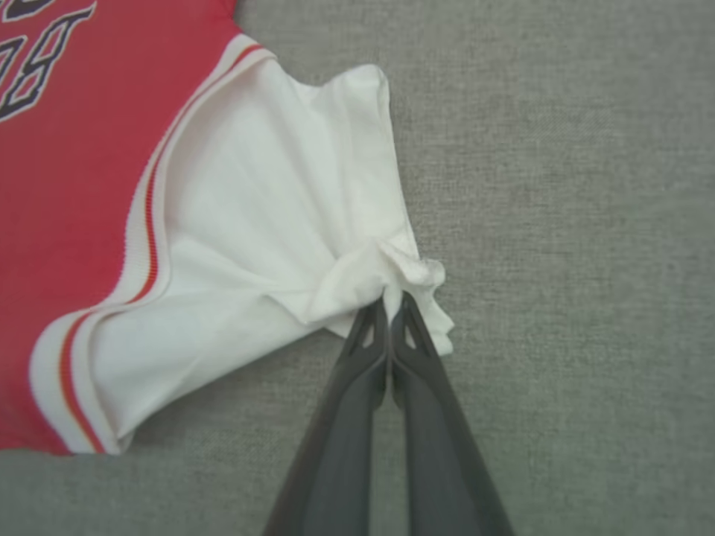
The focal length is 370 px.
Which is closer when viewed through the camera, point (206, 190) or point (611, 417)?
point (611, 417)

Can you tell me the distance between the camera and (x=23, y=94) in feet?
0.553

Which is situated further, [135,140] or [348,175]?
[135,140]

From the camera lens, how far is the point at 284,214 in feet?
0.434

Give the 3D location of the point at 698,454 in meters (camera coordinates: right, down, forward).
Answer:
(0.102, 0.056, 0.101)

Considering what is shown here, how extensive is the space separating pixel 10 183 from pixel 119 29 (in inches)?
3.36

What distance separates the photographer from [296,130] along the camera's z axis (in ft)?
0.459

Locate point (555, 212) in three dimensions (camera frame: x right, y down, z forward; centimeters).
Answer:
(6.7, -1.9, 12.0)

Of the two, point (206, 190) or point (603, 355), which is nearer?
point (603, 355)

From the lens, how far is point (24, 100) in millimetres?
168

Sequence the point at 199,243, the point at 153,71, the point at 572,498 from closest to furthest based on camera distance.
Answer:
the point at 572,498, the point at 199,243, the point at 153,71

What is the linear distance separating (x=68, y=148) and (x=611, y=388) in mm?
228

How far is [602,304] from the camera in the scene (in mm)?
113

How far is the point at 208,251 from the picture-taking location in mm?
134

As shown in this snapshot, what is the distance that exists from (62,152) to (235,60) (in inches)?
3.37

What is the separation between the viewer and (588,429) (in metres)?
0.107

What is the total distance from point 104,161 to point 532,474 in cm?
19.7

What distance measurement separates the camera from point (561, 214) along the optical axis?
0.119m

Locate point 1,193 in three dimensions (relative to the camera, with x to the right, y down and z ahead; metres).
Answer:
(-0.154, -0.032, 0.159)

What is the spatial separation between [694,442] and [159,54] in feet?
0.808

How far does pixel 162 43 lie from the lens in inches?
6.42

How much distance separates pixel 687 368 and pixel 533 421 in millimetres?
51

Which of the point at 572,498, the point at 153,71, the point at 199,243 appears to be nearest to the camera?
the point at 572,498
